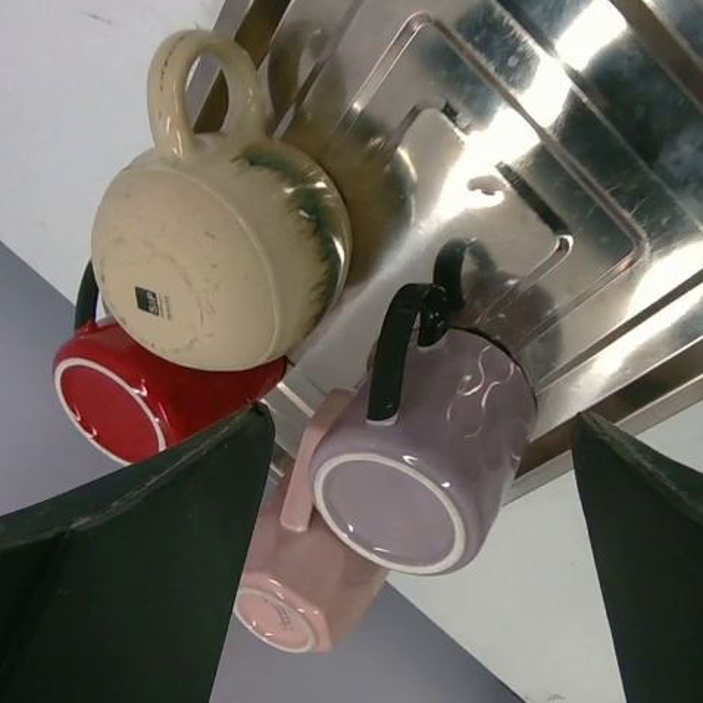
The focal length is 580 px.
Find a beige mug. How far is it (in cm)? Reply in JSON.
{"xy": [221, 233], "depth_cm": 20.8}
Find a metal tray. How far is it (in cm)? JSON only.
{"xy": [665, 233], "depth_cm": 22.6}
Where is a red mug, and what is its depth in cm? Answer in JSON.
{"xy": [128, 400], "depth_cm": 27.0}
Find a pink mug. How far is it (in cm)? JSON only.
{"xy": [309, 586], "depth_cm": 26.3}
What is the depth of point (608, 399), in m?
0.273
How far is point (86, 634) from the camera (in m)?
0.075
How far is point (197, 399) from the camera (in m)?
0.280
